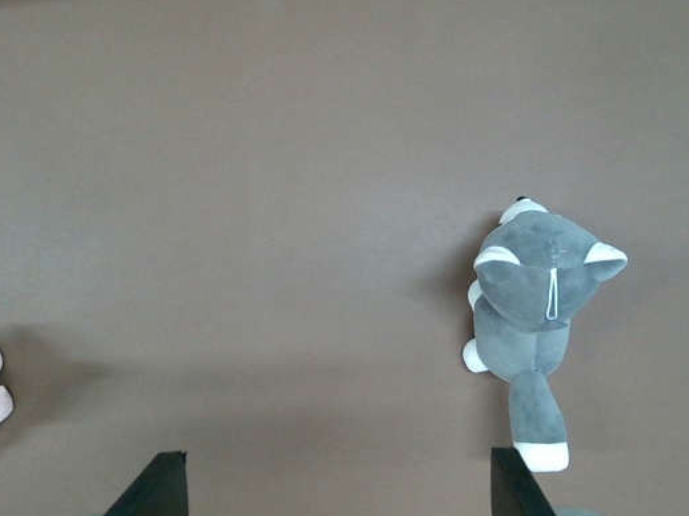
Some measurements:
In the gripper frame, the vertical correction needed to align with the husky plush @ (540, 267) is 3 centimeters up.
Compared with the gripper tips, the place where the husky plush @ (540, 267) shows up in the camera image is higher.
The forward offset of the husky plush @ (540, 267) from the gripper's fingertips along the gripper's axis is 31 centimeters.
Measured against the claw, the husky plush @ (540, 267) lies right.
